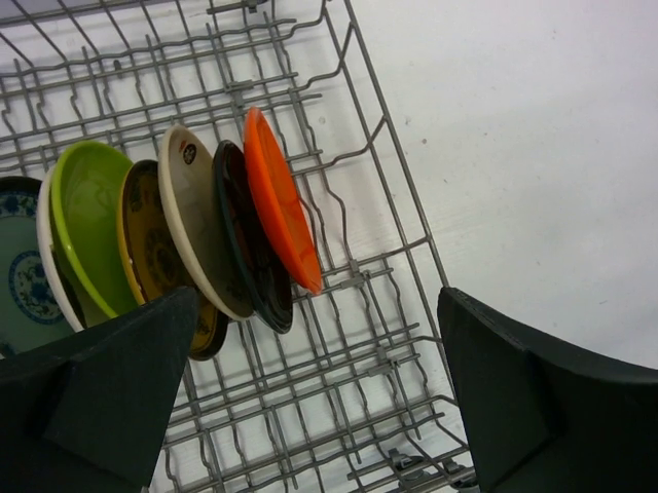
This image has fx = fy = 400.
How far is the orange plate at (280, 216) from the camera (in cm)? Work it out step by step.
Actual span ≈ 12.3 cm
Edge pixels: (247, 112), (306, 289)
Apparent span = sqrt((306 - 247)^2 + (289 - 112)^2) = 187 px
Distance = focal length * actual span / apparent span = 400 * 12.3 / 187 = 26.3 cm
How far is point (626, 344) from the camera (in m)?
0.413
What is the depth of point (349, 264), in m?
0.380
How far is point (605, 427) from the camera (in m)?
0.060
